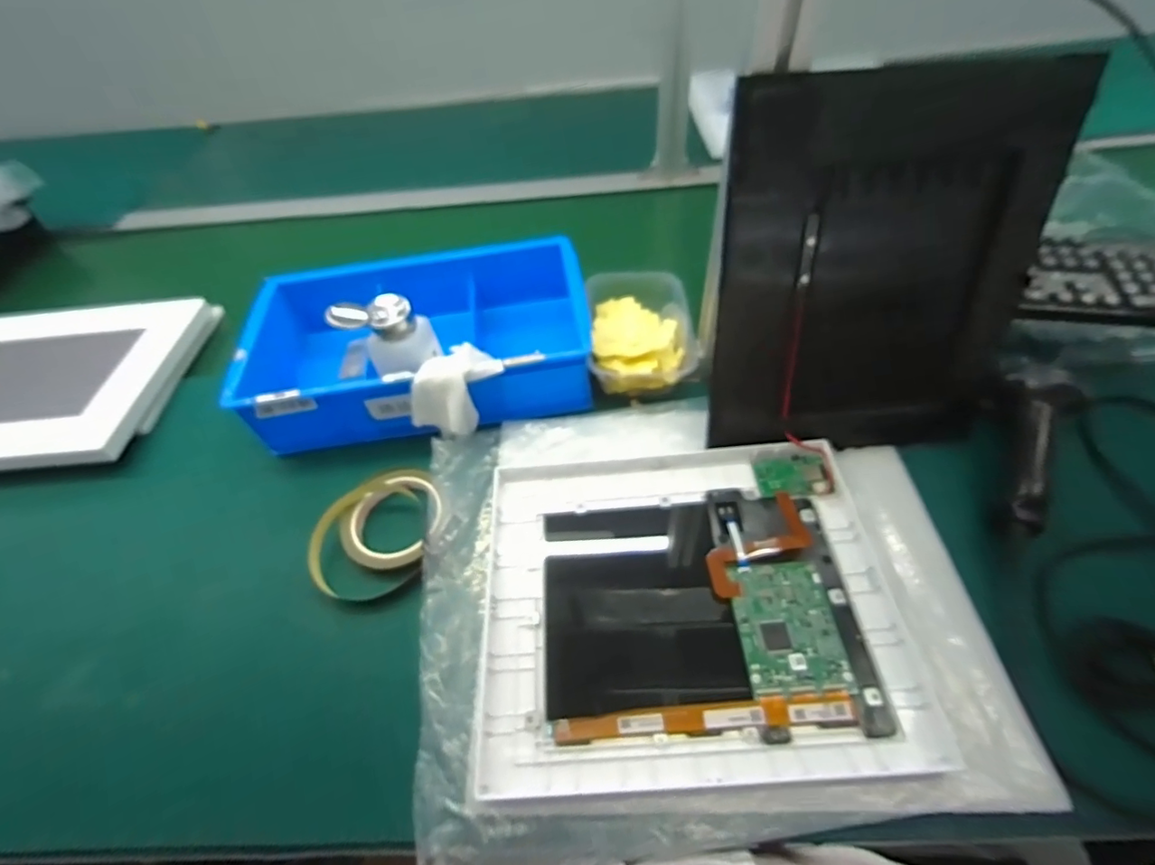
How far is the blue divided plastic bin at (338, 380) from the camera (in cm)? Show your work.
Endpoints: (225, 376), (589, 322)
Physical span ≈ 40.6 cm
Span in pixels = √((589 − 225)² + (376 − 322)²) = 368 px
Focal length ≈ 520 px
Distance from the camera = focal length × physical span ÷ span in pixels = 520 × 40.6 ÷ 368 = 57.4 cm
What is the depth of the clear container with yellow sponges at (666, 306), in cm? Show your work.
Endpoints: (642, 271), (642, 394)
Physical span ≈ 13.5 cm
Span in pixels = 394 − 271 = 123 px
Distance from the camera = focal length × physical span ÷ span in pixels = 520 × 13.5 ÷ 123 = 57.1 cm
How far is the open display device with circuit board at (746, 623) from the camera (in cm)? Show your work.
Endpoints: (476, 735), (954, 735)
Physical span ≈ 37.6 cm
Span in pixels = 954 − 476 = 478 px
Distance from the camera = focal length × physical span ÷ span in pixels = 520 × 37.6 ÷ 478 = 40.9 cm
